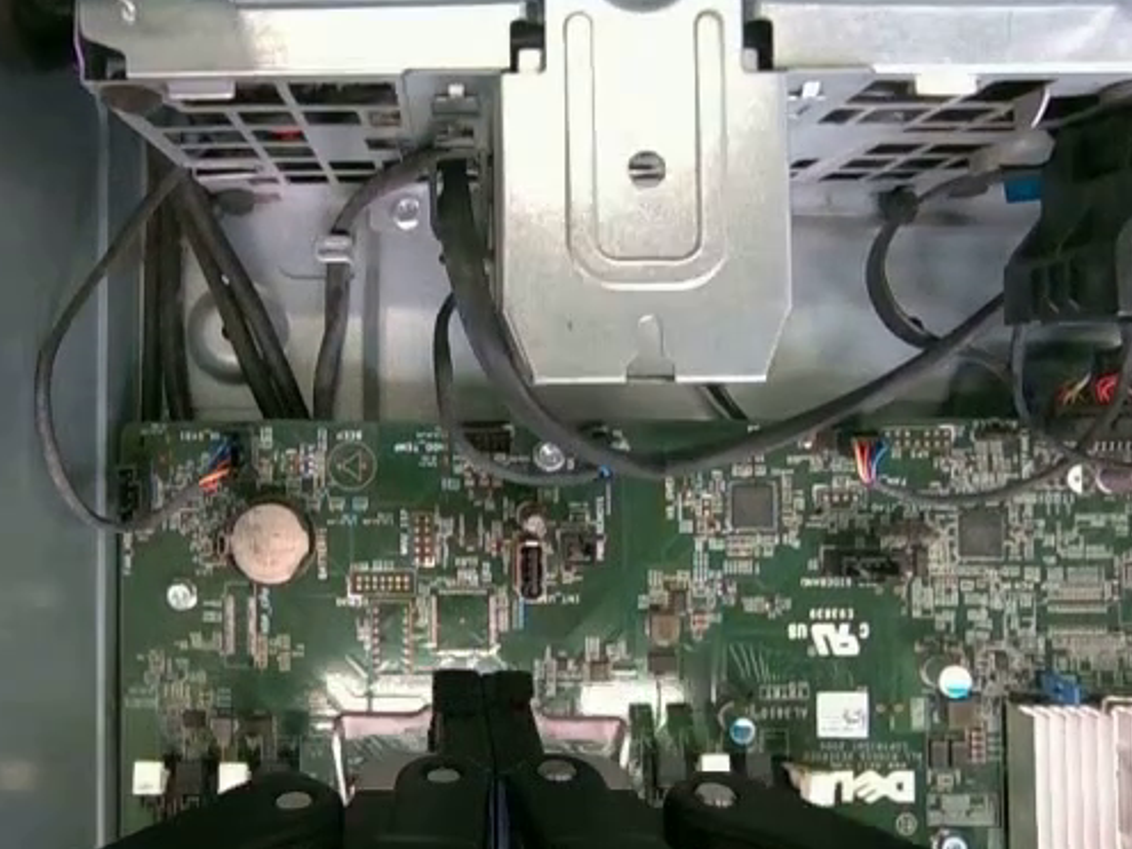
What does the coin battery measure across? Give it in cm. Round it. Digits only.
2
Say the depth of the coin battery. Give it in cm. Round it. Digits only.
23
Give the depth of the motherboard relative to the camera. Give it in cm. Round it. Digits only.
23
